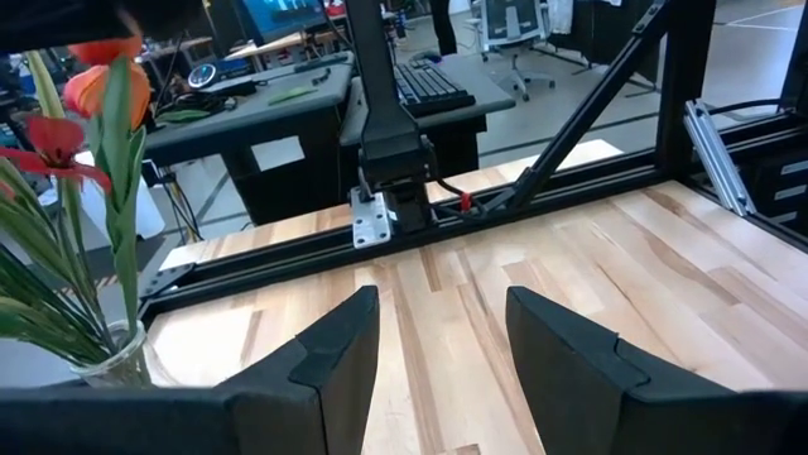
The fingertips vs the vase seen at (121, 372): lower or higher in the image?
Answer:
higher
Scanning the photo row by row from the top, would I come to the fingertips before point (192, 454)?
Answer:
yes
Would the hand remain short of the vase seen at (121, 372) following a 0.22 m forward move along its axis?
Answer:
no
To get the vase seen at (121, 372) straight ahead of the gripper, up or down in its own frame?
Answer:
down
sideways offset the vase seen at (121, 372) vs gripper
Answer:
left by 20.0 cm
